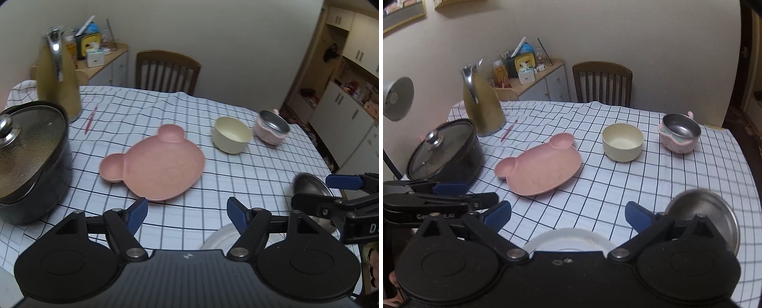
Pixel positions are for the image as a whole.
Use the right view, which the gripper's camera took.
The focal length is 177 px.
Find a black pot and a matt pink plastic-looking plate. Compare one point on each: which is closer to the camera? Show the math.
Black pot: at (447, 154), depth ≈ 38.0 cm
Matt pink plastic-looking plate: at (541, 165), depth ≈ 47.5 cm
Compare the depths: 38.0 < 47.5
Closer to the camera: black pot
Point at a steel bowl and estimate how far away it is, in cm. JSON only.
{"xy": [681, 129], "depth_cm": 45.8}
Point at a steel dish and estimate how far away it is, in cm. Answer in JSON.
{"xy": [715, 213], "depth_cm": 26.7}
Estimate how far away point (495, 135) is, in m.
0.623
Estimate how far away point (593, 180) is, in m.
0.421
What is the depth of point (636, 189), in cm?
38.3
